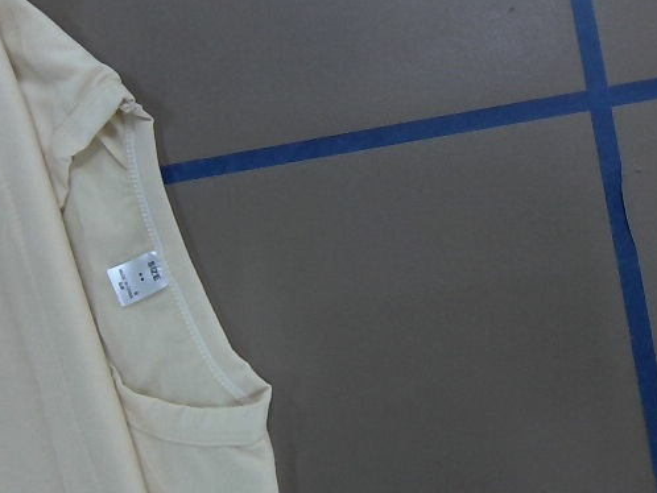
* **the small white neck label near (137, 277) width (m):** 0.03
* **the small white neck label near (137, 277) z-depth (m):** 0.31
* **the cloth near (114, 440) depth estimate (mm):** 296
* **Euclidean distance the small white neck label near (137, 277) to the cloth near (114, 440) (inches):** 3
